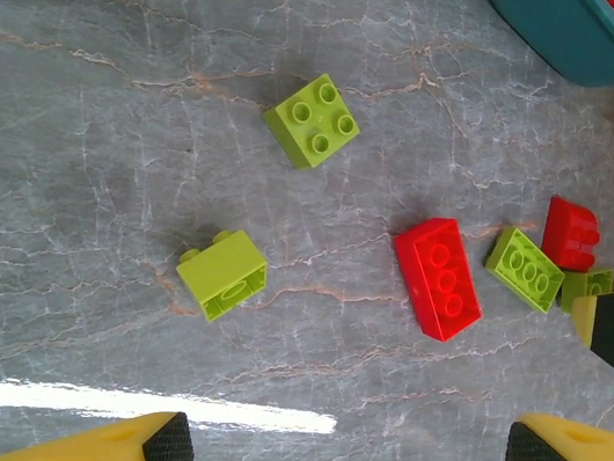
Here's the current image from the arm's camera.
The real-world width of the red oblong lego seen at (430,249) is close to 3.7 cm.
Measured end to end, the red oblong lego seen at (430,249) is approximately 6.6 cm.
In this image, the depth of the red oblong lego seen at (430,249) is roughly 24.8 cm.
